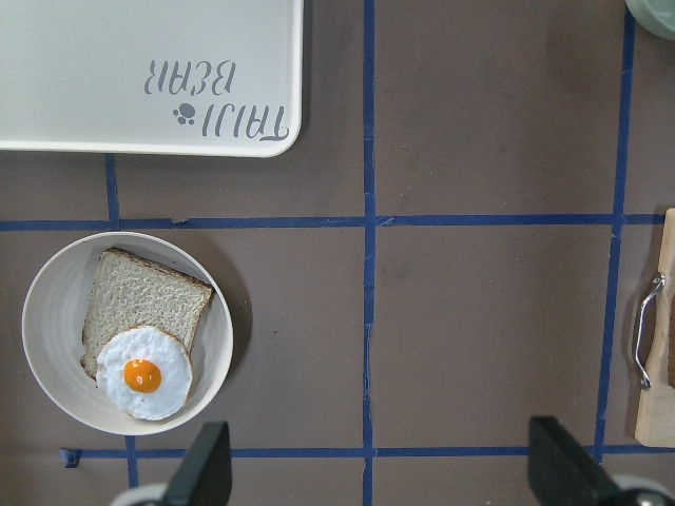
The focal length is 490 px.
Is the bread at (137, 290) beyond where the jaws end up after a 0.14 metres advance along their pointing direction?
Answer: yes
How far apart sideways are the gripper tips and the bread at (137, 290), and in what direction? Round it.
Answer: left 0.20 metres
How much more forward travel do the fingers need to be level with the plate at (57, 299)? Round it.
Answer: 0.31 metres
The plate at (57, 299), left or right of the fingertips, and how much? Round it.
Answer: left 0.29 metres
